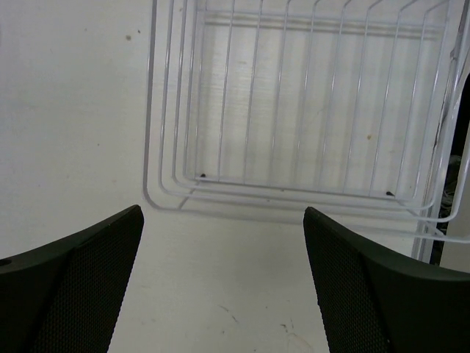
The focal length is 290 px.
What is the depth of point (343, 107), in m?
0.349
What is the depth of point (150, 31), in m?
0.352
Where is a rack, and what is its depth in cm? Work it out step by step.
Location: (288, 106)
Edge pixels: (147, 120), (455, 120)
Span in the image = 455 − 147 = 308 px
Actual span ≈ 37.8 cm
Distance from the camera = focal length × actual span ÷ span in the image = 290 × 37.8 ÷ 308 = 35.6 cm
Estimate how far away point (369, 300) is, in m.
0.077
